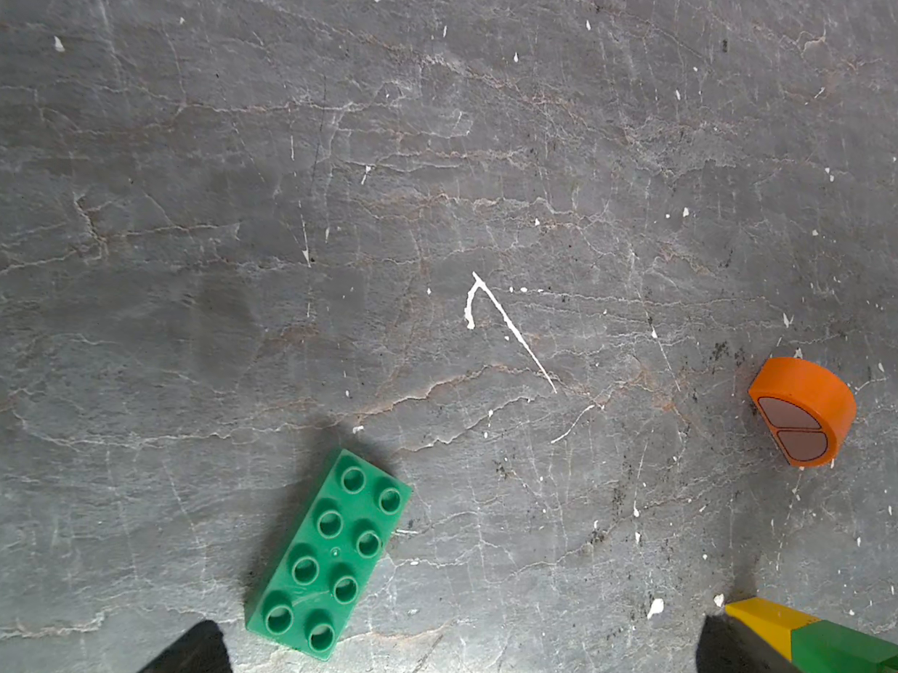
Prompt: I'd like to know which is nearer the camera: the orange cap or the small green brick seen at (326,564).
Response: The small green brick.

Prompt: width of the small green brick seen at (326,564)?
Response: 3.1 centimeters.

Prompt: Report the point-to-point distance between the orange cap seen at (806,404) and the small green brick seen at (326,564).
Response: 28.2 centimeters.

